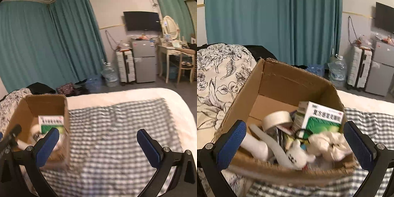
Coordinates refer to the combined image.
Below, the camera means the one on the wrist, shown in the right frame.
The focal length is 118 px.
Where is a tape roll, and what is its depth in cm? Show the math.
Pixel: (277, 119)
Edges: (261, 123), (290, 116)
Size in the image = √((290 - 261)² + (123 - 116)²) = 30 px
Actual size ≈ 7.0 cm
Depth = focal length × actual size / size in the image = 118 × 7.0 / 30 = 27.5 cm
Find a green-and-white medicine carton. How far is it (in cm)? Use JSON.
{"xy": [321, 119], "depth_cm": 22.5}
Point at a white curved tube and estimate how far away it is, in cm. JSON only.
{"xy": [268, 141], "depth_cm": 22.4}
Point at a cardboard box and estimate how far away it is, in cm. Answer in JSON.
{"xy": [291, 79], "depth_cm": 34.2}
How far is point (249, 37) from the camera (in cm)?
119.0
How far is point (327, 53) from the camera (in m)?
1.937
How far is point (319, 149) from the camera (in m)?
0.176
